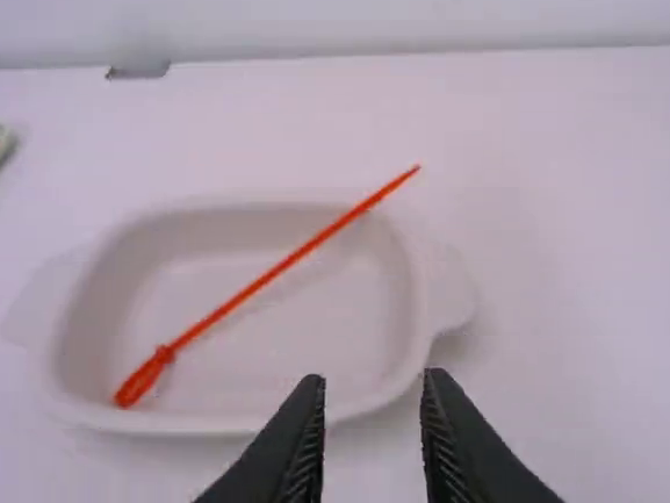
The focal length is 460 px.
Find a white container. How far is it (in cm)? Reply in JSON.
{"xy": [354, 316], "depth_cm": 27.2}
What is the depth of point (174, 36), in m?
0.505
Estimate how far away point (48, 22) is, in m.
0.491
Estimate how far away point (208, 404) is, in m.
0.237
